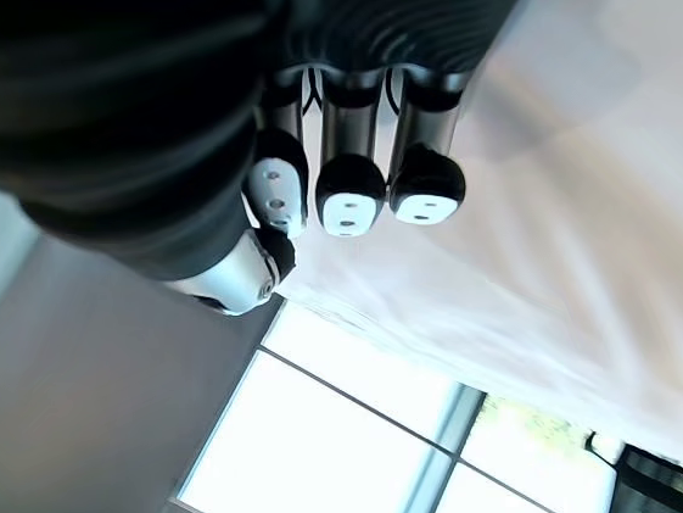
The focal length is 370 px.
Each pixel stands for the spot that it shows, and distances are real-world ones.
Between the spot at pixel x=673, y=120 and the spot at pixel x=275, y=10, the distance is 9.4 centimetres.
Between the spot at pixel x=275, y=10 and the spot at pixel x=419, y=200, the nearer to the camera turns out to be the spot at pixel x=275, y=10.
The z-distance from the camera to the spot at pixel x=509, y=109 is 11.1 centimetres.
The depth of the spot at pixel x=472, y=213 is 16.5 centimetres.
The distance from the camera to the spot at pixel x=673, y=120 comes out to 9.0 centimetres.
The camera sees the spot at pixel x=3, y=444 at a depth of 145.2 centimetres.
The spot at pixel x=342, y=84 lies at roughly 8.8 centimetres from the camera.
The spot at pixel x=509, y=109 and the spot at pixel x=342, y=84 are 5.3 centimetres apart.
